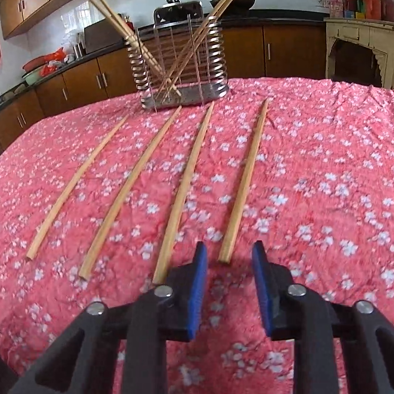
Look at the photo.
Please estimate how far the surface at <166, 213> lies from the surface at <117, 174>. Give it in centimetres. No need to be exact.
9 cm
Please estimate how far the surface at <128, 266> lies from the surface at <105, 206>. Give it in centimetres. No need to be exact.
7 cm
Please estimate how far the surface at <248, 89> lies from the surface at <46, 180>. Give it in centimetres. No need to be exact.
34 cm
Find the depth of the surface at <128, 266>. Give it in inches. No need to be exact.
6 in
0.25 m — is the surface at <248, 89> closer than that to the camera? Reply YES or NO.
NO
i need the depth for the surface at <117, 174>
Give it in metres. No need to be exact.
0.22 m
